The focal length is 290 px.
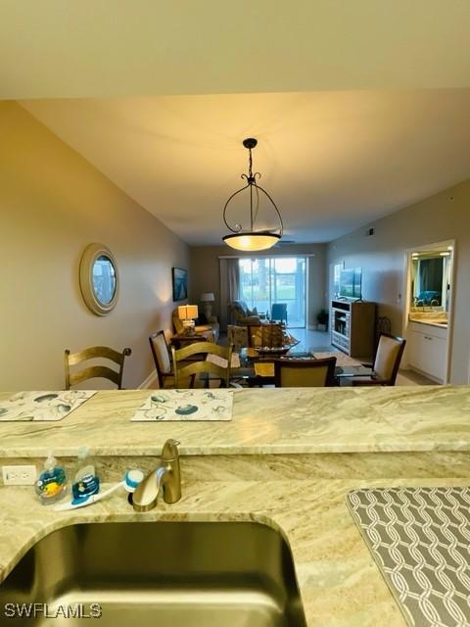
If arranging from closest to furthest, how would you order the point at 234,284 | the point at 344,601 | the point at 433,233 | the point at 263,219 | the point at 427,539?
the point at 344,601 < the point at 427,539 < the point at 433,233 < the point at 263,219 < the point at 234,284

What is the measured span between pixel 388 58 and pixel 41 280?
7.70 ft

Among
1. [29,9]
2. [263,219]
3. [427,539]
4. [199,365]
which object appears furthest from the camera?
[263,219]

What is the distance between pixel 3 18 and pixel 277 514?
1.87 m

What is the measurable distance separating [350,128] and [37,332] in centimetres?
270

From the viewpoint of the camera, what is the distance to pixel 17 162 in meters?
1.87

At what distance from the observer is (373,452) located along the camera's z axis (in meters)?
0.87

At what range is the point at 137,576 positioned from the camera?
83 cm

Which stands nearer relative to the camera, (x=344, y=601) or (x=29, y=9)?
(x=344, y=601)

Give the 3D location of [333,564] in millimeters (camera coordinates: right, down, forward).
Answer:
(211, 539, 626)

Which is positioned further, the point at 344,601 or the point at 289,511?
the point at 289,511

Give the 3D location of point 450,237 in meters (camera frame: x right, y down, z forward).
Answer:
(2.68, -0.94, 3.62)

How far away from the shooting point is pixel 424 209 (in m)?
4.10

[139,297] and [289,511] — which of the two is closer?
[289,511]

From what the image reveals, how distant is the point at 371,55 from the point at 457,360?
357cm

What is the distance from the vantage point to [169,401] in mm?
1203

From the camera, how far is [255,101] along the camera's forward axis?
185 centimetres

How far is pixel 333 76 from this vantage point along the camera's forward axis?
1.38 meters

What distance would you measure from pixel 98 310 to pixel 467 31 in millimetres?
2953

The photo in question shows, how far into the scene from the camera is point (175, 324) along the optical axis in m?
5.97

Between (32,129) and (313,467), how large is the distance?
2623mm

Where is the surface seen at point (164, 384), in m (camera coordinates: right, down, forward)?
(-0.70, 0.71, 2.91)

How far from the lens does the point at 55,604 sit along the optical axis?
0.79 meters
